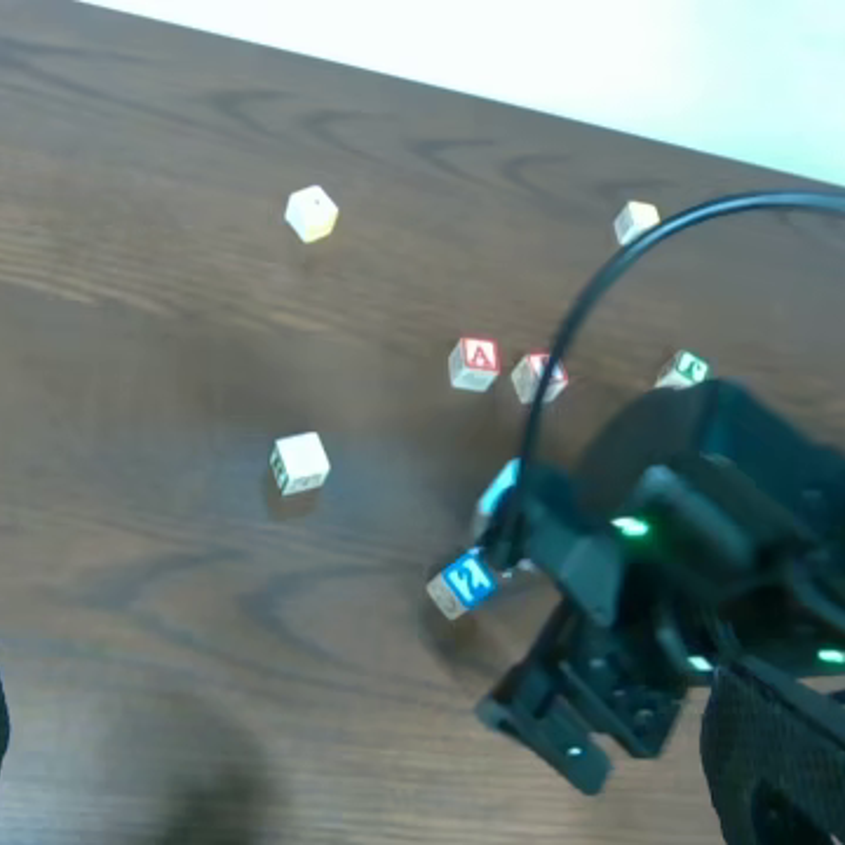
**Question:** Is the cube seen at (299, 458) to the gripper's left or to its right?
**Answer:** It's left for the cube seen at (299, 458).

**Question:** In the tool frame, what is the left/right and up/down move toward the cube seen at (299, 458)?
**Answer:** Go 1.3 inches left and 6.9 inches down.

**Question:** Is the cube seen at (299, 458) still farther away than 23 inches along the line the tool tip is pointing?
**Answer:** no

